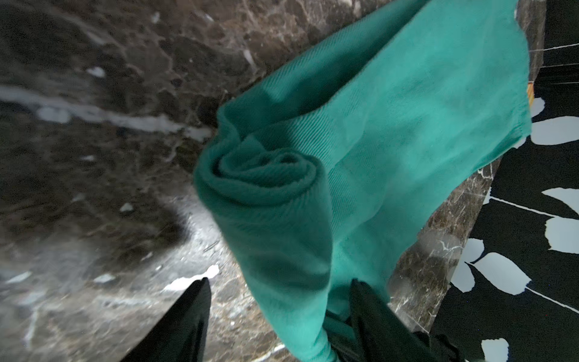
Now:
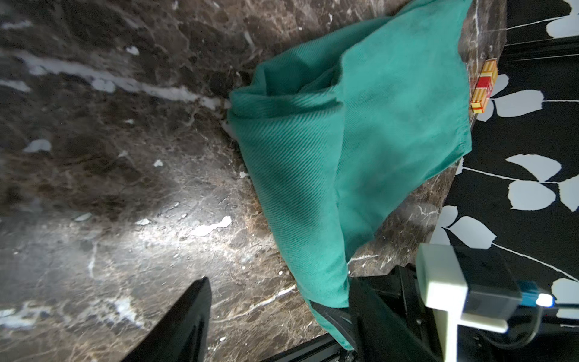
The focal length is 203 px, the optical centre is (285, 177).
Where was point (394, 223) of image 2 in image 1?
[413, 261]
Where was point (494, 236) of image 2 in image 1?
[528, 279]
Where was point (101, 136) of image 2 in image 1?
[48, 177]
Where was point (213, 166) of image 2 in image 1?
[199, 208]
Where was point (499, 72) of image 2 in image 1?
[535, 96]
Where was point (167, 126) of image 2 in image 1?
[139, 162]
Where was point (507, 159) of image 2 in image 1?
[544, 192]
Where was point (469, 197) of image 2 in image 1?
[498, 231]
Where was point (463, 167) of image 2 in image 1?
[491, 197]
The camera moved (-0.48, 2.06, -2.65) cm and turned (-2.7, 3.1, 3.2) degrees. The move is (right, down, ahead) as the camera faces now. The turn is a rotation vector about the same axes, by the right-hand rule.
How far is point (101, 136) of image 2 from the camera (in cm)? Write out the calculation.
In image 1: (48, 177)
Lens distortion: small
With the camera's turn undone = (48, 177) rotated by (2.7, -3.1, -3.2) degrees = (21, 182)
Shift in x = 21 - 101 = -80 px
Pixels from centre = 21 - 285 = -264 px
Depth = (focal length × move right - pixels from centre × move ahead) / shift = (203 × (-0.48) - (-264) × (-2.65)) / (-80) = (-97.44 - 699.6) / (-80) = -797.04 / (-80) = 10.0 cm
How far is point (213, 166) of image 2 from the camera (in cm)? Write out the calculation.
In image 1: (199, 208)
Lens distortion: small
With the camera's turn undone = (199, 208) rotated by (2.7, -3.1, -3.2) degrees = (188, 204)
Shift in y = 204 - 166 = 38 px
Pixels from centre = 204 - 177 = 27 px
Depth = (focal length × move down - pixels from centre × move ahead) / shift = (203 × 2.06 - 27 × (-2.65)) / 38 = (418.18 - (-71.55)) / 38 = 489.73 / 38 = 12.9 cm
